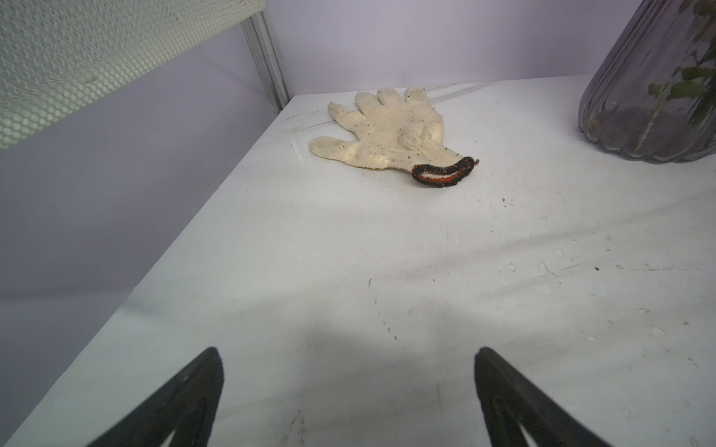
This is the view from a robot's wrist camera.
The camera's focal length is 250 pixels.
[request] From the camera, how far is the spot at (368, 348)?
Options: 27.9 centimeters | 15.1 centimeters
[reply] 15.1 centimeters
[request] From the camera, how far is the spot at (542, 19)?
Options: 30.8 centimeters | 19.1 centimeters
[reply] 30.8 centimeters
[request] From the camera, how far is the spot at (485, 23)?
Options: 52.6 centimeters | 32.6 centimeters
[reply] 32.6 centimeters
[request] From the camera, how far is the spot at (274, 133)?
Options: 18.2 centimeters | 35.6 centimeters
[reply] 35.6 centimeters
